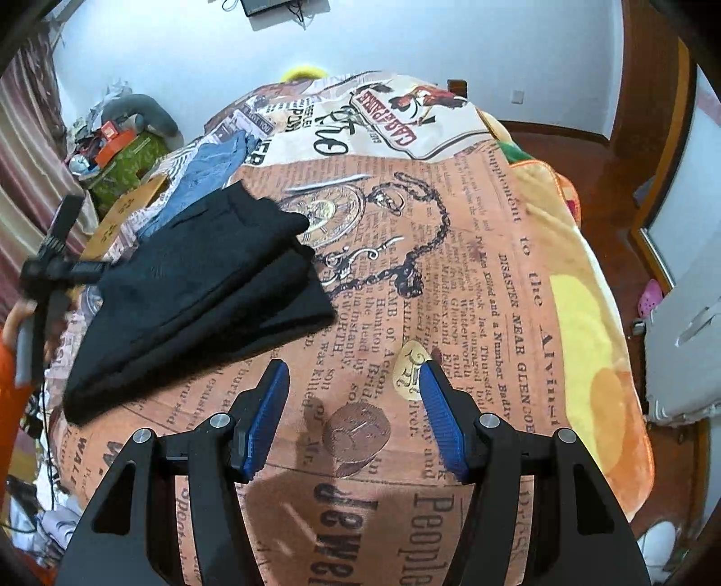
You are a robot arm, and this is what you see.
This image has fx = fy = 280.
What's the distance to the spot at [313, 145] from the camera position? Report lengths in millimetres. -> 393
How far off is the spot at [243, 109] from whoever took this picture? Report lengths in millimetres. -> 618
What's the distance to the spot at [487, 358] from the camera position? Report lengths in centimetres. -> 19.3
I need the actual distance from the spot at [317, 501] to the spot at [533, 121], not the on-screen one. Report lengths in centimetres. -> 211.3
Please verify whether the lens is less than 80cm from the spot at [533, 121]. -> No.
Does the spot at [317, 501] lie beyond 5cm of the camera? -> Yes.
